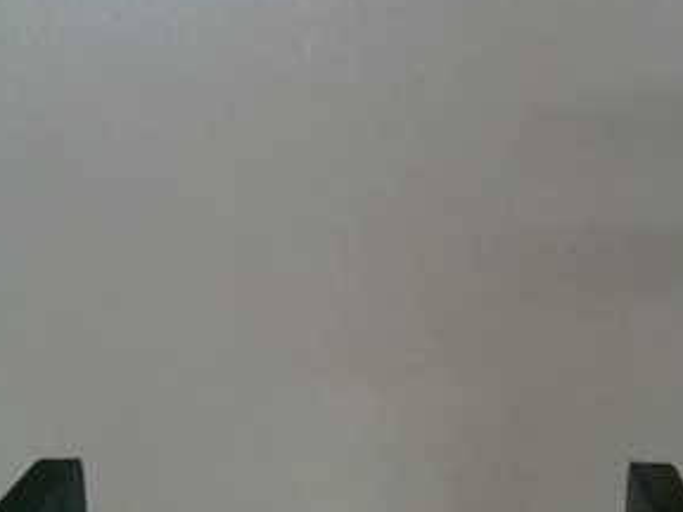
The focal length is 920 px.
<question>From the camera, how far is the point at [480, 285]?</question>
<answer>648 millimetres.</answer>
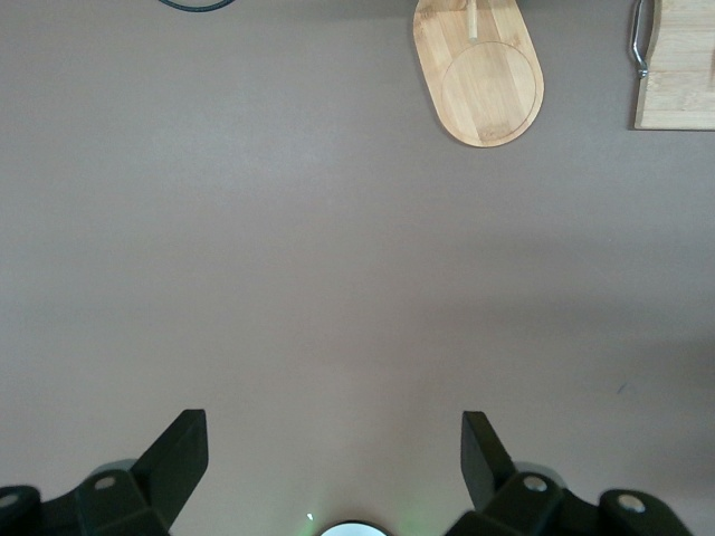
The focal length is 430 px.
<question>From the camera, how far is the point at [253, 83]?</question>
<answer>582 millimetres.</answer>
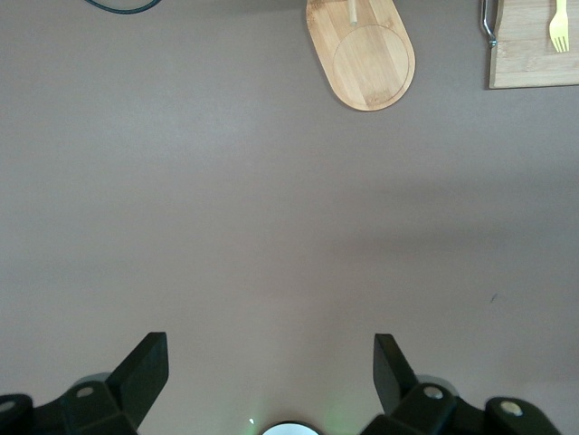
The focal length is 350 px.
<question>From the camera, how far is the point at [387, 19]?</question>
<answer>537 millimetres.</answer>
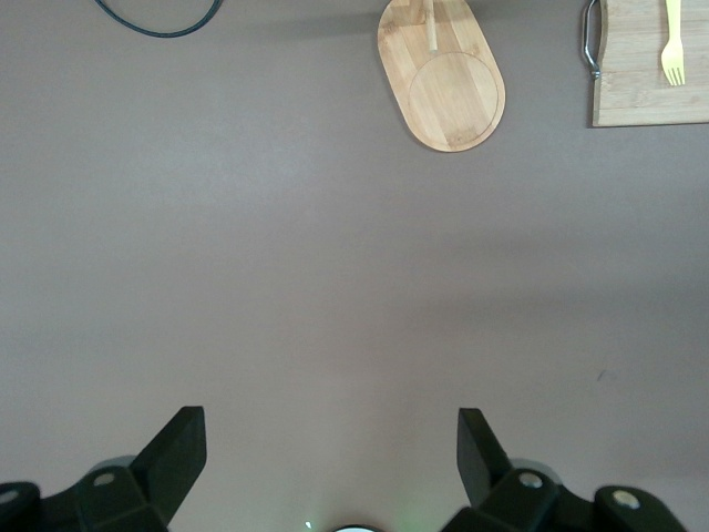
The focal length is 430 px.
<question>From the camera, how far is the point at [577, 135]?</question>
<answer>585 millimetres.</answer>
